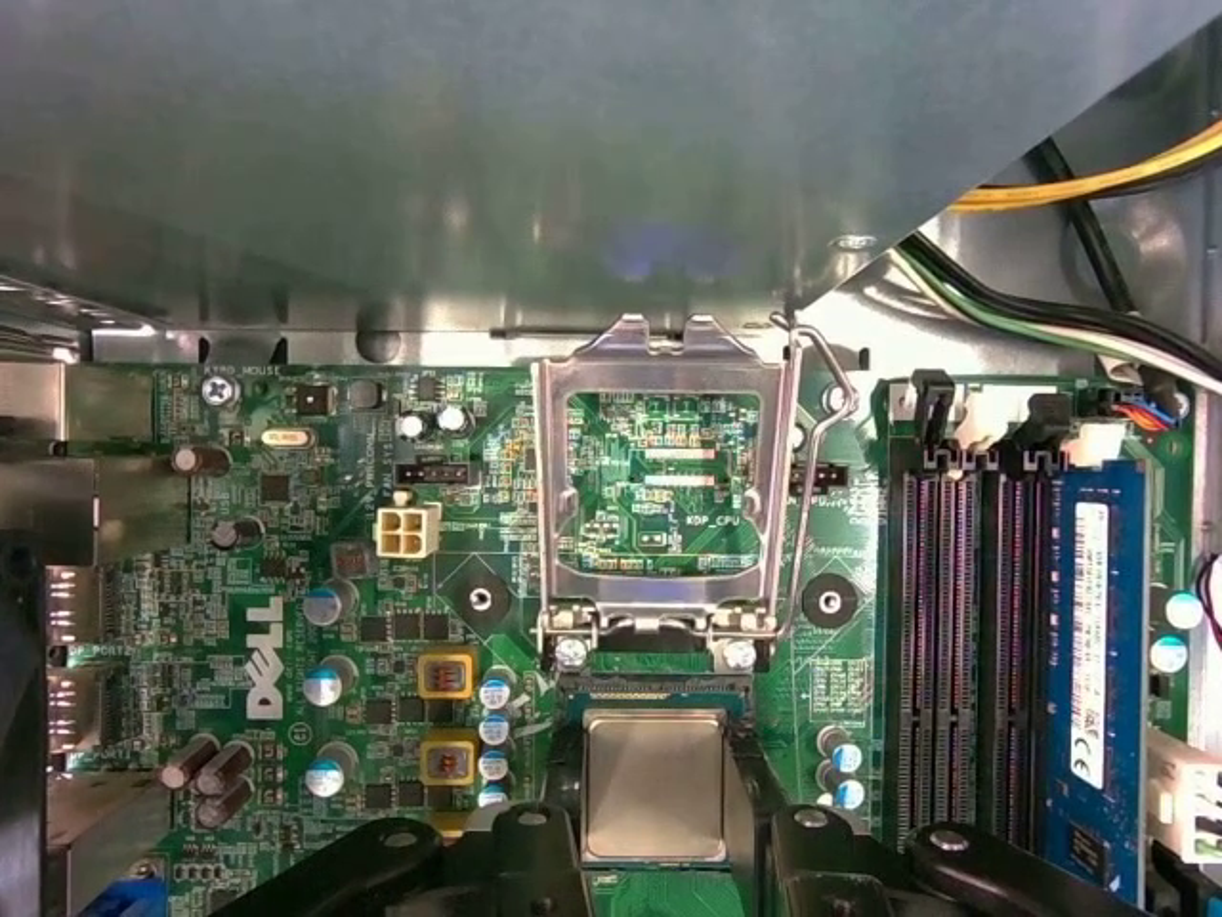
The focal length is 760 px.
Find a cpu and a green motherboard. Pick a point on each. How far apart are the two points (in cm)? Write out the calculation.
Cpu: pixel (655, 788), depth ≈ 15.4 cm
Green motherboard: pixel (287, 575), depth ≈ 16.1 cm
Difference in the image plane ≈ 8.9 cm
Depth difference = 16.1 − 15.4 = 0.7 cm
Straight-line distance = √(difference in the image plane² + depth difference²) = √(8.9² + 0.7²) = 8.9 cm
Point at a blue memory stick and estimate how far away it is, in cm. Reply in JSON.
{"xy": [1087, 650], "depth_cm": 14.4}
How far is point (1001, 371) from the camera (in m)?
0.172
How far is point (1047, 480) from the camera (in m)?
0.155
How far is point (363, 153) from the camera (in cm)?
6.9
